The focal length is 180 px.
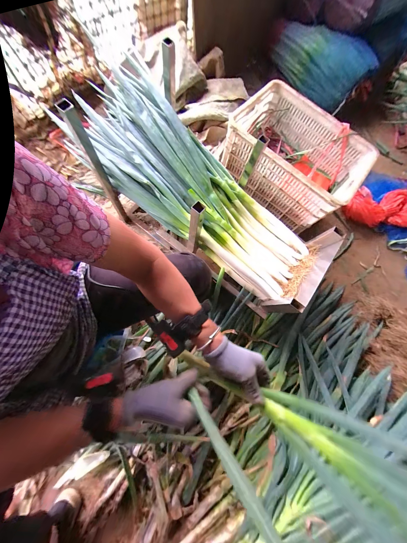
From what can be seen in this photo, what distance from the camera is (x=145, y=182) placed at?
0.534 m

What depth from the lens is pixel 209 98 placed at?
37.63 inches

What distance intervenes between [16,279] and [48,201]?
8.6 centimetres

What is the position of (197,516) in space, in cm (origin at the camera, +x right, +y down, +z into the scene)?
(-1.7, 73.4, 55.5)

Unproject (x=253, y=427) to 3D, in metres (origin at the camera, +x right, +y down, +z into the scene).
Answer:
(0.168, 0.522, 0.619)

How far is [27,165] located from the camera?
6.42 inches

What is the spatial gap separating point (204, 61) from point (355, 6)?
2.180 feet

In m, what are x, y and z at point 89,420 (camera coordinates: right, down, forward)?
(-0.167, 0.219, 0.271)

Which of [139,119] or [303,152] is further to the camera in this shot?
[303,152]

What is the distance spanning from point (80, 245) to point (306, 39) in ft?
4.606

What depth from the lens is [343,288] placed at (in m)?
0.841

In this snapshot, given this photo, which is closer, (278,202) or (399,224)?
(278,202)

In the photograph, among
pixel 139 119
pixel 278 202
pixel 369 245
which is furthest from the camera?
pixel 369 245

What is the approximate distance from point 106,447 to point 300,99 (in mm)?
1382

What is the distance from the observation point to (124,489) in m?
0.585

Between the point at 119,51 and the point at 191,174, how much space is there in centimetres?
88.0

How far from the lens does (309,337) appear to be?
0.714 m

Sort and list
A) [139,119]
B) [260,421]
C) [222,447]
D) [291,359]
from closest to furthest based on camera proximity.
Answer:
[222,447] < [139,119] < [260,421] < [291,359]

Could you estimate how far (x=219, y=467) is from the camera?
1.944 feet

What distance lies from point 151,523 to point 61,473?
0.331 meters

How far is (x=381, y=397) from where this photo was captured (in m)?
0.585

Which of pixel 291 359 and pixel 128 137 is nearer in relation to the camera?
pixel 128 137

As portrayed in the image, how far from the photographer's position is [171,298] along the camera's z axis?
0.313 m
